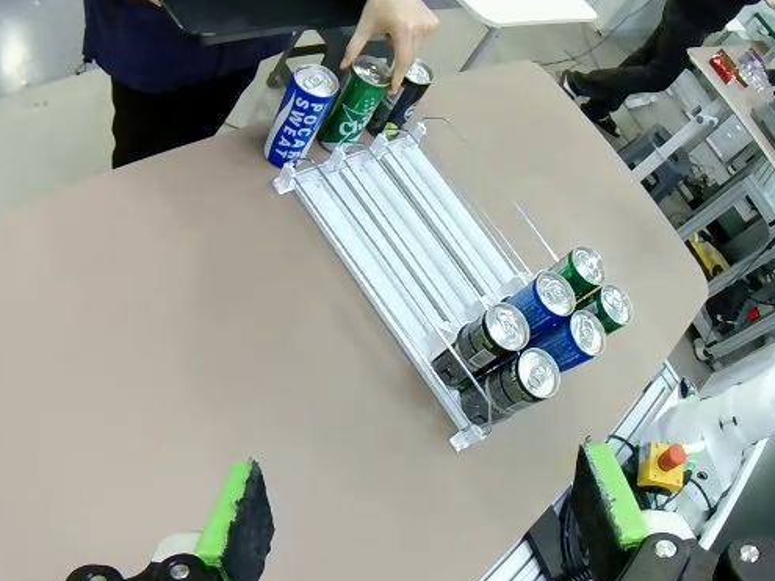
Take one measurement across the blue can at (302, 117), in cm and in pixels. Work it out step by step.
Real size: about 5.0 cm
Edges: (280, 108), (321, 125)
Size in the image = sqrt((321 - 280)^2 + (125 - 108)^2) = 44 px
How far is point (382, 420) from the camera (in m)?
0.590
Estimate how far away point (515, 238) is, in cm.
79.6
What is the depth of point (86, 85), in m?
1.649
